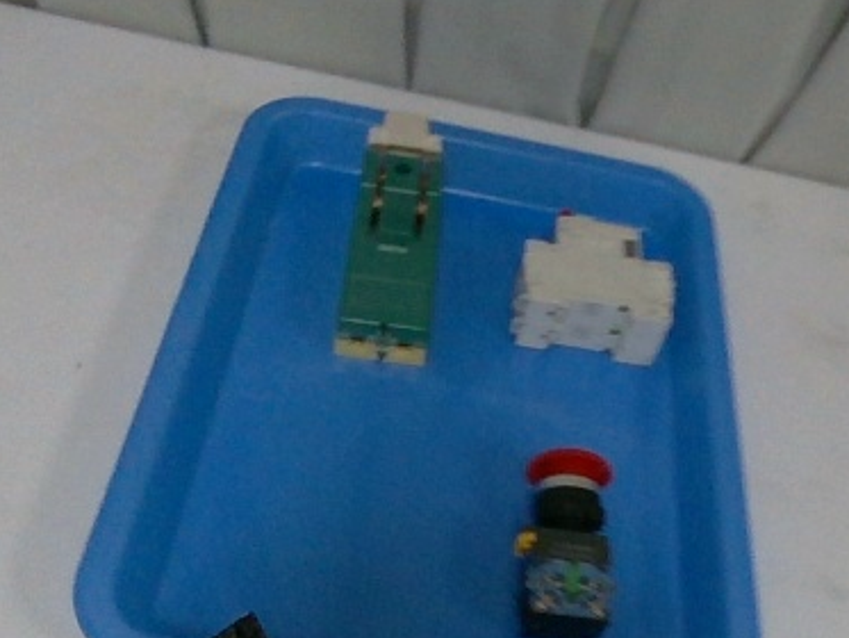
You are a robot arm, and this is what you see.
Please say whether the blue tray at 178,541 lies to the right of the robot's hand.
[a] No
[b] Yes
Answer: a
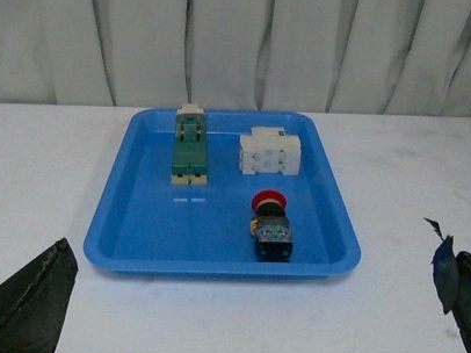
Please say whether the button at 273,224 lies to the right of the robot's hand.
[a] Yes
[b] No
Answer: a
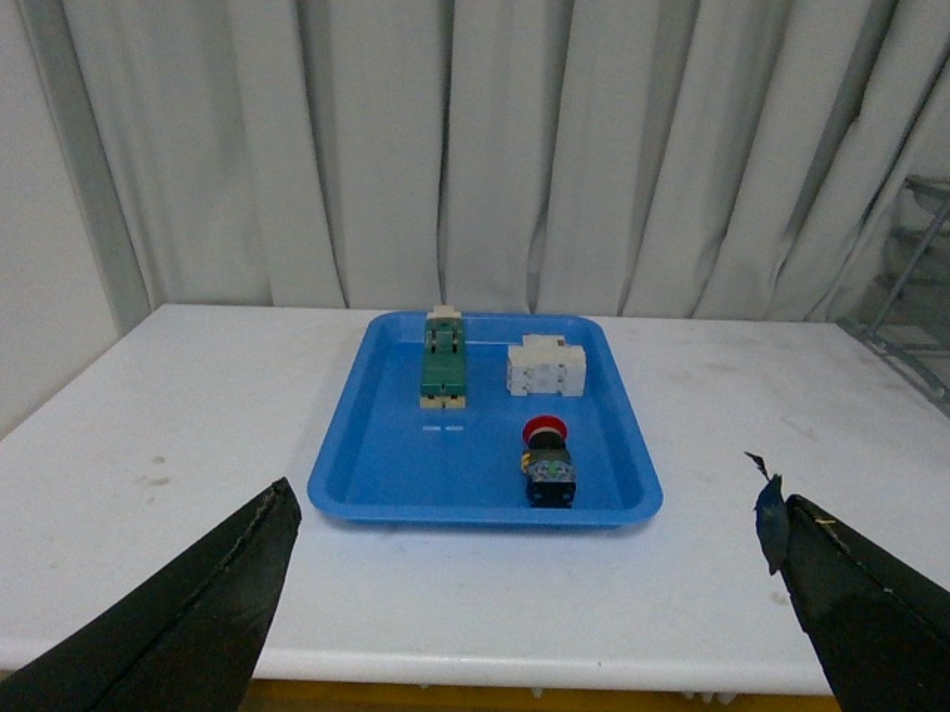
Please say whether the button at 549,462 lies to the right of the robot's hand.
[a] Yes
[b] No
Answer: a
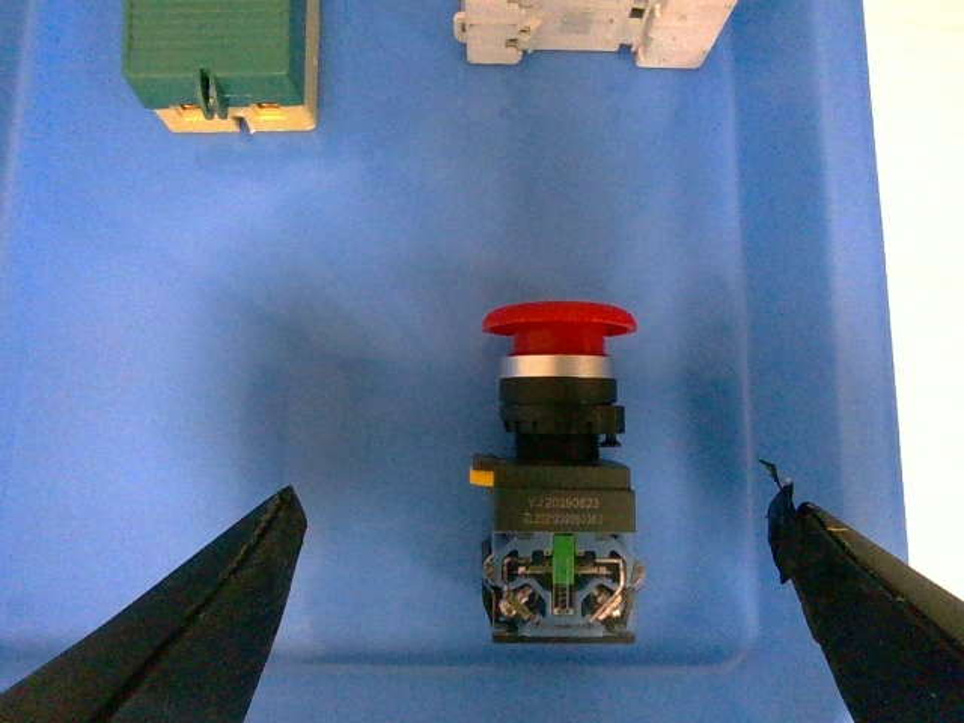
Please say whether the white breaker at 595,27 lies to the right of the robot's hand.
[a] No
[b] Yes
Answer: b
